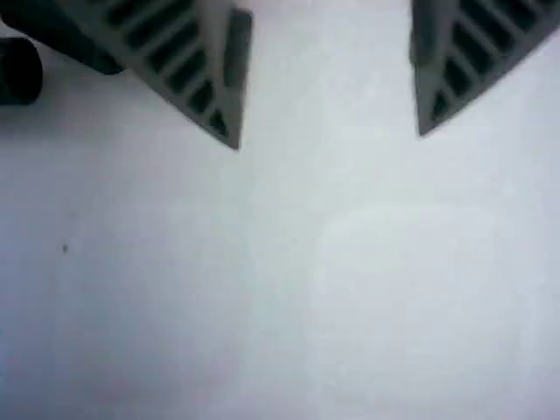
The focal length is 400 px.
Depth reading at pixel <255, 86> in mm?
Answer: 183 mm
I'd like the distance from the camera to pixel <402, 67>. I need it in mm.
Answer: 183 mm
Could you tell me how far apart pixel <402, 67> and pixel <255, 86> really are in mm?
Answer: 67 mm
